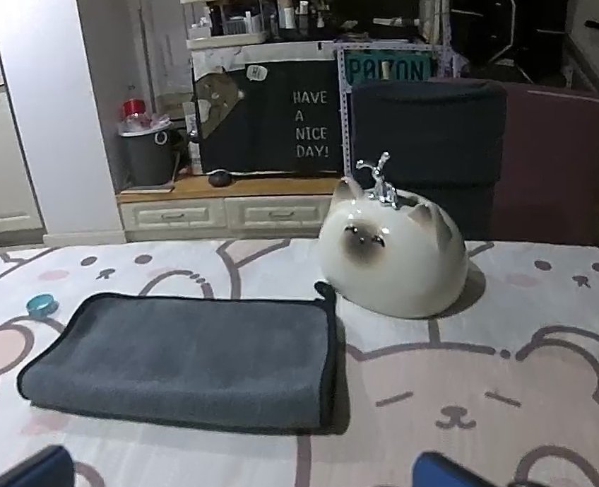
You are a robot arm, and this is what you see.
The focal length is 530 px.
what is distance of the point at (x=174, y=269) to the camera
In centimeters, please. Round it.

~65 cm

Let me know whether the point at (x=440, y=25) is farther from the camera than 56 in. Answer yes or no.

yes

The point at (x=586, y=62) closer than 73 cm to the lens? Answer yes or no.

no

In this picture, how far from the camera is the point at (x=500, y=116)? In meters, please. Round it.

~1.19 m

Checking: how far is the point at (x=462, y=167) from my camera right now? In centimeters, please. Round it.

~125 cm

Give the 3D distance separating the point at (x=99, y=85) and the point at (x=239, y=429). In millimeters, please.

~2040 mm

